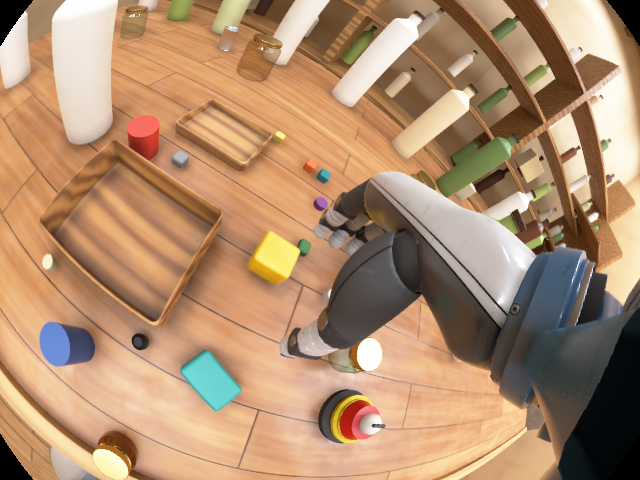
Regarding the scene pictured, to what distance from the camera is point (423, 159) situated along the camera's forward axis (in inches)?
41.09

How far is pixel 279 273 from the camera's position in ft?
1.03

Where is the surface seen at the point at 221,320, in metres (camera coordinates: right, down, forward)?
(-0.140, 0.114, 0.285)

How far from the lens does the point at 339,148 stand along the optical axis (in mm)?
626

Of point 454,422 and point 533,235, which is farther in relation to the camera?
point 533,235

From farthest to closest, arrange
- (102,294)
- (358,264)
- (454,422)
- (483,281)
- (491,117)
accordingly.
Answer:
(491,117), (454,422), (102,294), (358,264), (483,281)

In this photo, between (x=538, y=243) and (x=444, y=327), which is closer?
(x=444, y=327)

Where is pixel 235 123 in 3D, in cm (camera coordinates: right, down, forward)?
(-19.4, -26.7, 44.4)

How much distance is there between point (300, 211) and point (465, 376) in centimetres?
73.1

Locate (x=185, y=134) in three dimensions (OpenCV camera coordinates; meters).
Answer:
(-0.263, -0.206, 0.352)

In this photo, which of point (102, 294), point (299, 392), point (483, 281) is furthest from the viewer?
point (299, 392)

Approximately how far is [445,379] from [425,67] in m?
2.28

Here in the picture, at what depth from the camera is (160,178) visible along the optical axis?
27.0 centimetres

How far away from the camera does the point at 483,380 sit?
59.7 cm

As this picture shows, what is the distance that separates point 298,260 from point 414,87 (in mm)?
2158

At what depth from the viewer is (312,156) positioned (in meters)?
0.54

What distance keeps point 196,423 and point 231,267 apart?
0.794ft

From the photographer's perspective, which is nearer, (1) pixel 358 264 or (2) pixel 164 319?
(1) pixel 358 264

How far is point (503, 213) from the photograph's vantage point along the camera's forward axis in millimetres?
882

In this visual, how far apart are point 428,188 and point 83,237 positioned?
1.367ft

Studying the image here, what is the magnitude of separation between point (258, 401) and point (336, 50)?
167.4 centimetres

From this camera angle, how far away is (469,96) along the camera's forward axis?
586mm

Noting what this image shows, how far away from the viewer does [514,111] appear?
1186mm
